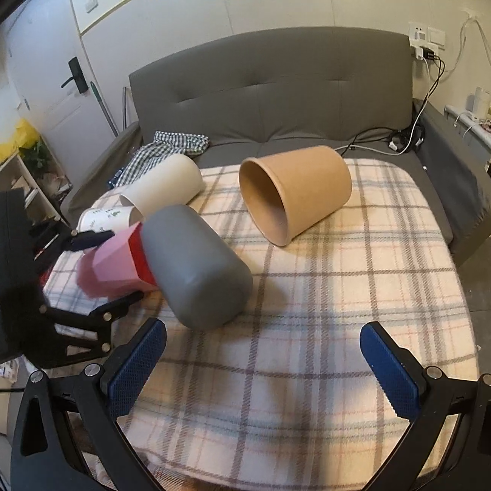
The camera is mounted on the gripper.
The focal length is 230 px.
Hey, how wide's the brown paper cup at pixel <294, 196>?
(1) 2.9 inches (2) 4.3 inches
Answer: (1)
